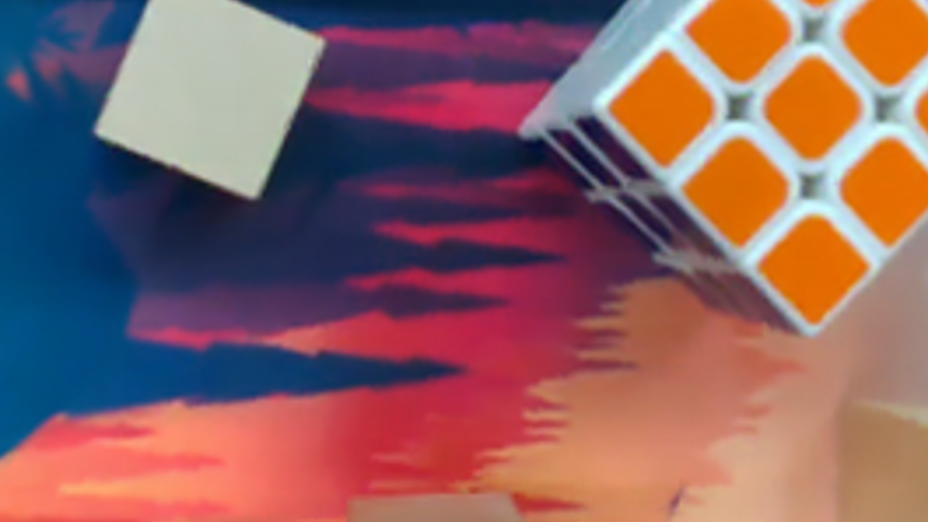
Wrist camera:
**Using depth, how far is the puzzle cube seen at (775, 110) from the block seen at (215, 68) in inches?**
Measured point to point, the puzzle cube seen at (775, 110) and the block seen at (215, 68) are 3.7in apart.

**What is the distance between the camera and the block seen at (215, 68) in inches?**
From the viewpoint of this photo, the block seen at (215, 68) is 10.6in away.

**In the real world, how wide is the block seen at (215, 68) in inches?**
For the block seen at (215, 68), the width is 1.2in.

